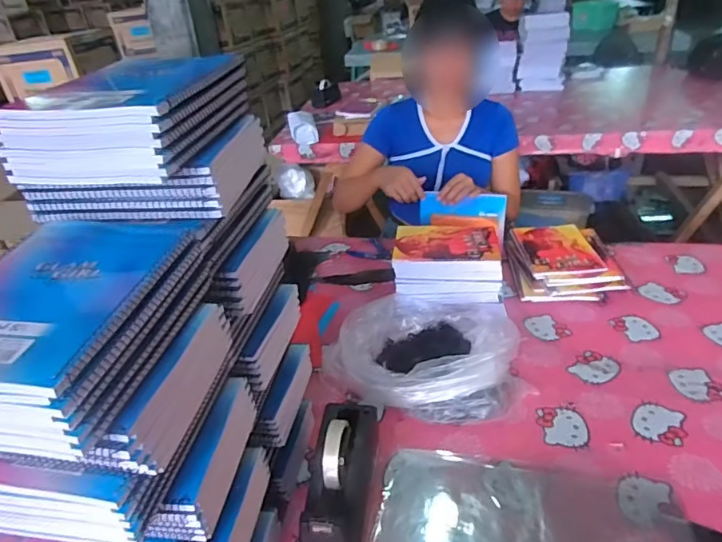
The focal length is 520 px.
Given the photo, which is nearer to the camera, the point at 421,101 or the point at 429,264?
the point at 429,264

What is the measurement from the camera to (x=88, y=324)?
359 millimetres

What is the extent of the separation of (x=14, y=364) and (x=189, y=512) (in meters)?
0.191

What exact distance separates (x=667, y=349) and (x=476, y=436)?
42.7 cm

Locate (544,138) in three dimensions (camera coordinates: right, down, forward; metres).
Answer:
(0.770, -0.553, 2.193)

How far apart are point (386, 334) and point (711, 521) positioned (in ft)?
1.828

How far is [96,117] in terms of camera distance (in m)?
0.418

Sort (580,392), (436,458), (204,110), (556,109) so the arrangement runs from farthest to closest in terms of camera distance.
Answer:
(556,109)
(580,392)
(436,458)
(204,110)

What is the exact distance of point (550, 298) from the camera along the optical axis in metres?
1.095

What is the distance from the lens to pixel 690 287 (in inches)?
44.16

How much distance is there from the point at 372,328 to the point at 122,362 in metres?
0.646

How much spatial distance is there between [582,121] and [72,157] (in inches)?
95.10

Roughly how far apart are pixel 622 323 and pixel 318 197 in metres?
1.903

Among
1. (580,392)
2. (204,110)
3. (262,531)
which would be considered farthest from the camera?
(580,392)

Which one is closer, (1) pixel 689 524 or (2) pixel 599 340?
(1) pixel 689 524

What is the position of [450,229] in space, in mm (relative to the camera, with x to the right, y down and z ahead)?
(187, -86, 1089)

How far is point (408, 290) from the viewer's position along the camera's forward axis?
1.017 metres

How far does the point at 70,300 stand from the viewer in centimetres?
38.0

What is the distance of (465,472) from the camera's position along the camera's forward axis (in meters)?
0.759

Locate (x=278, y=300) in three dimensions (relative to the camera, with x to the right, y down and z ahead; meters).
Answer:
(-0.108, 0.040, 0.679)

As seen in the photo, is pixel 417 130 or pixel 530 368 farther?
pixel 417 130

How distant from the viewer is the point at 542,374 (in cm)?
92.8

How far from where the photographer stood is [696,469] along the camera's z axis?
2.414ft
